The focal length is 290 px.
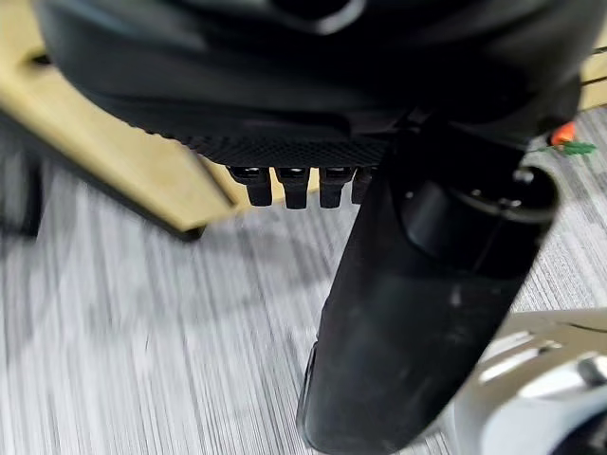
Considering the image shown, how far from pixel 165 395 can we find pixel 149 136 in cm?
53.0

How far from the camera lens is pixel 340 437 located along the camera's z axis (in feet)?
0.30

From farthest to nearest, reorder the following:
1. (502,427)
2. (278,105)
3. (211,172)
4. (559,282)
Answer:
1. (559,282)
2. (211,172)
3. (502,427)
4. (278,105)

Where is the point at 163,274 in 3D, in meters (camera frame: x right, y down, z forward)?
(-0.360, 0.079, 0.669)

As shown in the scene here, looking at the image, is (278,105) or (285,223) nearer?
(278,105)

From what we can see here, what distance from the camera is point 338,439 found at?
0.304 feet

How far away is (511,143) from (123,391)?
0.79m

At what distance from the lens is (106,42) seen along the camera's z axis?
0.137ft

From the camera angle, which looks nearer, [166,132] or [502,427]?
[166,132]

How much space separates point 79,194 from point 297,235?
57.4 cm

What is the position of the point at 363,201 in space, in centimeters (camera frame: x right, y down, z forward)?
(1.0, -0.9, 6.4)

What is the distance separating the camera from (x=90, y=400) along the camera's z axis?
60.3 centimetres

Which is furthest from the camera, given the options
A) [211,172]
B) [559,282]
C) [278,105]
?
[559,282]

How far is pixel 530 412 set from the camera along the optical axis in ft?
0.48

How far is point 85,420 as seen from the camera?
593 mm

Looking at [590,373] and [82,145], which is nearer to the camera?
[590,373]

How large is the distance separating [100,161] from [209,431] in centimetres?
53.8

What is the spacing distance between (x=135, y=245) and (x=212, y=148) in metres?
0.74

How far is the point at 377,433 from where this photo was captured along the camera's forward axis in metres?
0.08

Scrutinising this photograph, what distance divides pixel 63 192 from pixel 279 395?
74.0 cm

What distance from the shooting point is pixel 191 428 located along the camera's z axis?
58.5 centimetres

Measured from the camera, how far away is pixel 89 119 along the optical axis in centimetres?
29.9

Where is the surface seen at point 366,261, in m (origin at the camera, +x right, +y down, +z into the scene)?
(0.010, 0.004, 0.060)
